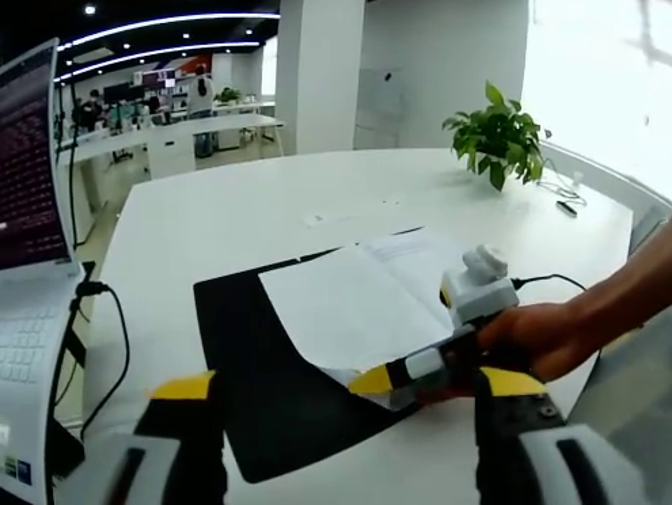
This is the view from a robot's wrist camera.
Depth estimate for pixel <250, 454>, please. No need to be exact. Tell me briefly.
In this image, the depth of pixel <250, 454> is roughly 217 millimetres.
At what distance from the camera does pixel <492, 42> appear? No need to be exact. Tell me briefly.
Pixel <492, 42> has a depth from the camera of 1871 millimetres.
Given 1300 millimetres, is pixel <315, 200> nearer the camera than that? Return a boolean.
true
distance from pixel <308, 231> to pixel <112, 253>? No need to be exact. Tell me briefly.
The segment joining pixel <308, 231> and pixel <112, 253> has a length of 448 millimetres.
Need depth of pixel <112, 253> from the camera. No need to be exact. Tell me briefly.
The camera sees pixel <112, 253> at a depth of 484 millimetres.
